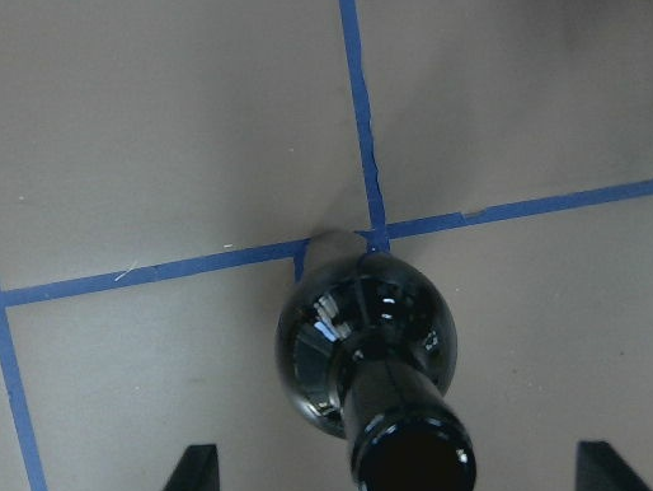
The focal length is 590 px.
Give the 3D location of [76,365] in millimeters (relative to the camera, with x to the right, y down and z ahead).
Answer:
(-156, 75, 375)

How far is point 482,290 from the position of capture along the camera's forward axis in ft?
1.254

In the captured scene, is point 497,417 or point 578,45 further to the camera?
point 497,417

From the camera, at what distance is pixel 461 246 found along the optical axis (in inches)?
14.88

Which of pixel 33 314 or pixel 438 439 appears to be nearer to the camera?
pixel 438 439

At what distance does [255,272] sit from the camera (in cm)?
37.3

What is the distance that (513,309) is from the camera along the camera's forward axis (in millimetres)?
385

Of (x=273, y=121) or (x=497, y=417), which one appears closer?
(x=273, y=121)

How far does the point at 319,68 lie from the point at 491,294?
0.182 metres

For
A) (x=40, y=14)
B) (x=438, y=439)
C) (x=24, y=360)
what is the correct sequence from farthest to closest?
1. (x=24, y=360)
2. (x=40, y=14)
3. (x=438, y=439)

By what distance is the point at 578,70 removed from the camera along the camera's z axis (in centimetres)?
36.8

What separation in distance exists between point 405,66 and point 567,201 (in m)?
0.137

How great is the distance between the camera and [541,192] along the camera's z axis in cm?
37.6

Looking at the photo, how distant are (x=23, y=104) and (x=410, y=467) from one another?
32.8 centimetres

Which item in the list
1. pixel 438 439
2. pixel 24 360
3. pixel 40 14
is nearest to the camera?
pixel 438 439

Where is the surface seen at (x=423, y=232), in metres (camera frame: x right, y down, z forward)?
(0.063, -0.009, 0.376)

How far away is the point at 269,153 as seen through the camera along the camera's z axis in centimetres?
36.5

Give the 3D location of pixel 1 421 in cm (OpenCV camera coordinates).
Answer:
(-20.4, 11.1, 37.7)

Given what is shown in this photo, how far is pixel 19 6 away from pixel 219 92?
123 mm

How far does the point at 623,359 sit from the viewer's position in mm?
393

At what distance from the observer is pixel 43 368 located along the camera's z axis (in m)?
0.374

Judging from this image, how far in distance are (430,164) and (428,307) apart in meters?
0.170

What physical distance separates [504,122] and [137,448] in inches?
12.37
